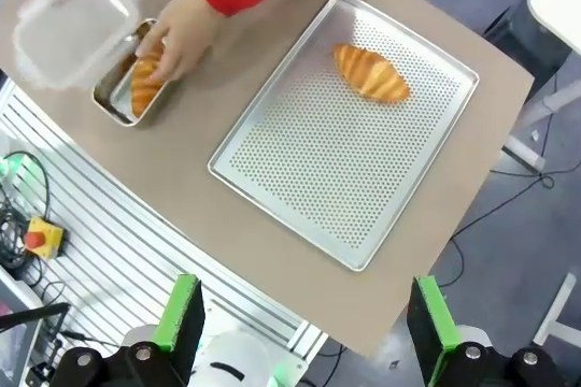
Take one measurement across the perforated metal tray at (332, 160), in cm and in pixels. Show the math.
Physical size ≈ 30.8 cm
Edges: (271, 76), (422, 177)
Apparent size = √((422 - 271)² + (177 - 76)²) = 182 px
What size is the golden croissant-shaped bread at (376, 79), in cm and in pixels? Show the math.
Physical size ≈ 14.3 cm
Edges: (336, 45), (401, 100)
Apparent size = √((401 - 336)² + (100 - 45)²) = 85 px
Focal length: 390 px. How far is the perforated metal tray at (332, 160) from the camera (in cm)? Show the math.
Distance from the camera = focal length · physical size / apparent size = 390 · 30.8 / 182 = 66.0 cm
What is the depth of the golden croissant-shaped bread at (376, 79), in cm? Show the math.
Distance from the camera = focal length · physical size / apparent size = 390 · 14.3 / 85 = 65.6 cm
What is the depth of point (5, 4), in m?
0.71
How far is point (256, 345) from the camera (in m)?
0.69
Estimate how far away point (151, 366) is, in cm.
8.8
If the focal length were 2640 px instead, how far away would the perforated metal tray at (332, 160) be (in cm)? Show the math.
Distance from the camera = focal length · physical size / apparent size = 2640 · 30.8 / 182 = 446.8 cm
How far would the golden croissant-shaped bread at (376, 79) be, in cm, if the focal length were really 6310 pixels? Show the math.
Distance from the camera = focal length · physical size / apparent size = 6310 · 14.3 / 85 = 1061.6 cm
